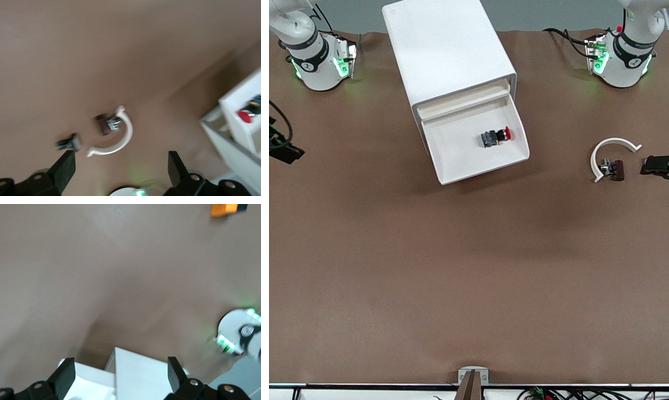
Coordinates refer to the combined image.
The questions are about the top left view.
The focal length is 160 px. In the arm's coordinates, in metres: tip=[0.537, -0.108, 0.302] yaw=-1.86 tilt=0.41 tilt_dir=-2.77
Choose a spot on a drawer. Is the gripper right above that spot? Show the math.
Drawer: pixel (234, 122)
Spot straight below the gripper: (99, 80)
Gap right in the image: about 0.331 m
Gap up in the image: about -0.104 m
Image right, in the arm's axes = (cos(yaw), sin(yaw)) = (cos(-1.86), sin(-1.86)) = (-0.285, -0.958)
Image up, in the arm's axes = (-sin(yaw), cos(yaw)) = (0.958, -0.285)
Move = gap right * image right + gap up * image up = 0.331 * (-0.285, -0.958) + (-0.104) * (0.958, -0.285) = (-0.194, -0.287) m
Target = tip + move = (0.537, -0.108) + (-0.194, -0.287) = (0.343, -0.395) m
Distance to move = sqrt((-0.194)^2 + (-0.287)^2) = 0.346 m
Lined up (within 0.02 m)? 0.346 >= 0.02, so no
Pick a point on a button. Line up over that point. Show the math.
Button: pixel (245, 116)
Spot straight below the gripper: (99, 80)
Gap right in the image: about 0.350 m
Gap up in the image: about -0.084 m
Image right, in the arm's axes = (cos(yaw), sin(yaw)) = (cos(-1.86), sin(-1.86)) = (-0.285, -0.958)
Image up, in the arm's axes = (-sin(yaw), cos(yaw)) = (0.958, -0.285)
Move = gap right * image right + gap up * image up = 0.350 * (-0.285, -0.958) + (-0.084) * (0.958, -0.285) = (-0.180, -0.311) m
Target = tip + move = (0.537, -0.108) + (-0.180, -0.311) = (0.357, -0.419) m
Distance to move = sqrt((-0.180)^2 + (-0.311)^2) = 0.359 m
Lined up before the move (within 0.02 m)? 0.359 >= 0.02, so no
